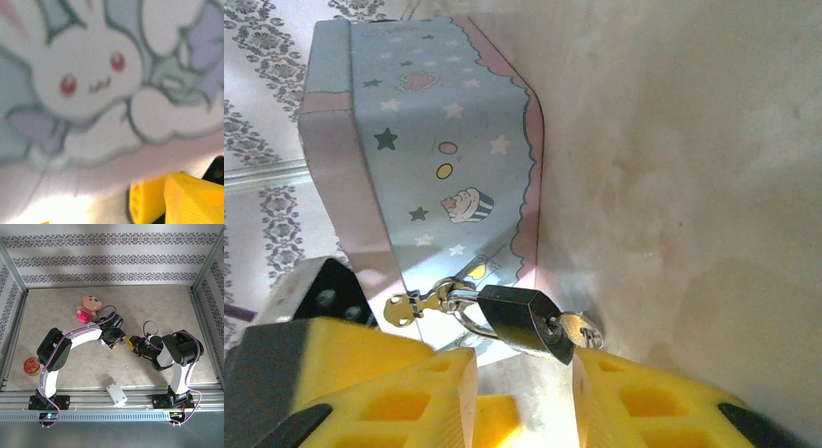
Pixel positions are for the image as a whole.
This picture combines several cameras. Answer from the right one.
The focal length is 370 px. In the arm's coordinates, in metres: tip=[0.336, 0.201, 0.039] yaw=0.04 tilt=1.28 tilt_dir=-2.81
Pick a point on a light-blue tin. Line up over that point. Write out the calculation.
Light-blue tin: at (439, 158)
Going straight down, the gripper lands at: (628, 335)
Gap right in the picture ≈ -0.065 m
Gap up in the picture ≈ 0.025 m
Picture right, in the arm's axes = (cos(yaw), sin(yaw)) = (cos(0.04), sin(0.04)) = (0.999, 0.040)
Picture up, in the arm's axes = (-sin(yaw), cos(yaw)) = (-0.040, 0.999)
Move = gap right × picture right + gap up × picture up = -0.065 × (0.999, 0.040) + 0.025 × (-0.040, 0.999) = (-0.066, 0.022) m
Goal = tip + move = (0.336, 0.201) + (-0.066, 0.022) = (0.270, 0.223) m
Length of the move = √((-0.066)² + 0.022²) = 0.070 m
Lined up before moving (within 0.02 m)? 0.070 ≥ 0.02, so no
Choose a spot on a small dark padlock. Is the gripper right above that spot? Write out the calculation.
Small dark padlock: at (519, 318)
Going straight down, the gripper lands at: (628, 335)
Gap right in the picture ≈ -0.028 m
Gap up in the picture ≈ -0.021 m (as if seen from straight overhead; perspective puts the point's pixel above the landing spot)
Picture right, in the arm's axes = (cos(yaw), sin(yaw)) = (cos(0.04), sin(0.04)) = (0.999, 0.040)
Picture up, in the arm's axes = (-sin(yaw), cos(yaw)) = (-0.040, 0.999)
Move = gap right × picture right + gap up × picture up = -0.028 × (0.999, 0.040) + (-0.021) × (-0.040, 0.999) = (-0.027, -0.022) m
Goal = tip + move = (0.336, 0.201) + (-0.027, -0.022) = (0.309, 0.179) m
Length of the move = √((-0.027)² + (-0.022)²) = 0.035 m
Lined up (within 0.02 m)? 0.035 ≥ 0.02, so no
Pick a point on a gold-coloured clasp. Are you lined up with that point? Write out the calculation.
Gold-coloured clasp: at (399, 310)
Going straight down, the gripper lands at: (628, 335)
Gap right in the picture ≈ -0.063 m
Gap up in the picture ≈ -0.043 m (as if seen from straight overhead; perspective puts the point's pixel above the landing spot)
Picture right, in the arm's axes = (cos(yaw), sin(yaw)) = (cos(0.04), sin(0.04)) = (0.999, 0.040)
Picture up, in the arm's axes = (-sin(yaw), cos(yaw)) = (-0.040, 0.999)
Move = gap right × picture right + gap up × picture up = -0.063 × (0.999, 0.040) + (-0.043) × (-0.040, 0.999) = (-0.061, -0.045) m
Goal = tip + move = (0.336, 0.201) + (-0.061, -0.045) = (0.275, 0.156) m
Length of the move = √((-0.061)² + (-0.045)²) = 0.076 m
Lined up (within 0.02 m)? 0.076 ≥ 0.02, so no
